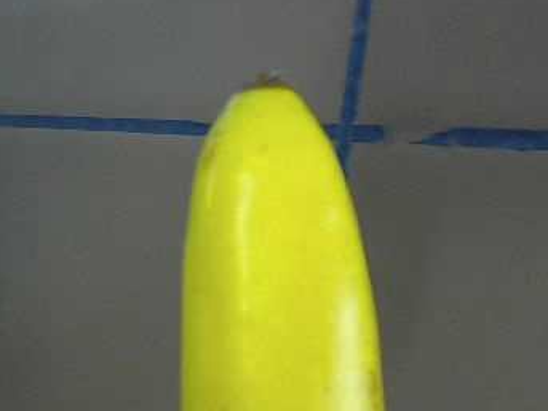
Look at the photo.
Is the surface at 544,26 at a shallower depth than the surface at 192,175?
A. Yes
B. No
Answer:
A. Yes
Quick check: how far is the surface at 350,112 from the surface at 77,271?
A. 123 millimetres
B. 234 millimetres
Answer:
B. 234 millimetres
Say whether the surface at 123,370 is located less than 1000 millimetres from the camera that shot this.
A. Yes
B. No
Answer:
A. Yes
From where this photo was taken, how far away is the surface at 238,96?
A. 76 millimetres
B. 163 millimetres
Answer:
B. 163 millimetres
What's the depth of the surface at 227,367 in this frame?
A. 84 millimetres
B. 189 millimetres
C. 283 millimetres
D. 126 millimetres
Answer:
D. 126 millimetres
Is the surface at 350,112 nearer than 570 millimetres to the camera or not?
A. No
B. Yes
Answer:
B. Yes
